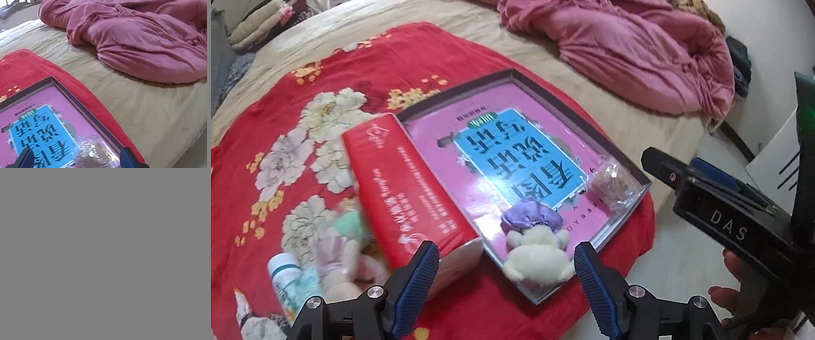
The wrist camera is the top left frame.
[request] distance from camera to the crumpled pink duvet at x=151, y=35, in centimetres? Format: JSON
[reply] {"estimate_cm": 42.0}
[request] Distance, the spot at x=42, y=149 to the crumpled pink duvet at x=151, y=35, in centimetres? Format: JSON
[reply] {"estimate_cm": 42.4}
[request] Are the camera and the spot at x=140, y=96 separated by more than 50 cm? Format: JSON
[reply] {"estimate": false}
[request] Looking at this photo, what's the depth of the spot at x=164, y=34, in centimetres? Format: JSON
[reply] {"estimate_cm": 43.9}
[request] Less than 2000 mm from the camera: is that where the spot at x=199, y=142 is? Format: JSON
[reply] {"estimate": true}
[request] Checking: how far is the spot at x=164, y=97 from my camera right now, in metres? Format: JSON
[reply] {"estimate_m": 0.358}
